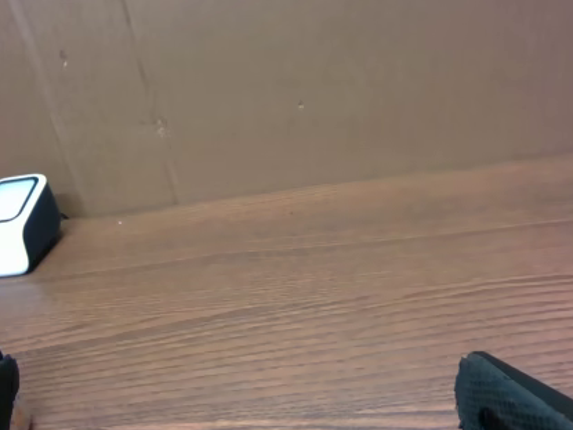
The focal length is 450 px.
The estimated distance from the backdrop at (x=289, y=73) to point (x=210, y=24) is 11.5 centimeters.
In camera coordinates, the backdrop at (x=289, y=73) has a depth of 56.9 centimeters.
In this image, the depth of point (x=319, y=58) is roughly 56.1 centimeters.
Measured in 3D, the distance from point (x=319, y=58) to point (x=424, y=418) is 42.3 centimeters.
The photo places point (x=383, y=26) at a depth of 54.5 centimeters.
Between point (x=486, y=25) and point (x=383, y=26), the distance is 12.0 centimeters.
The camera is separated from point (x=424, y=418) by 29.1 centimeters.
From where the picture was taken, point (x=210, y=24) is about 53.9 centimeters away.
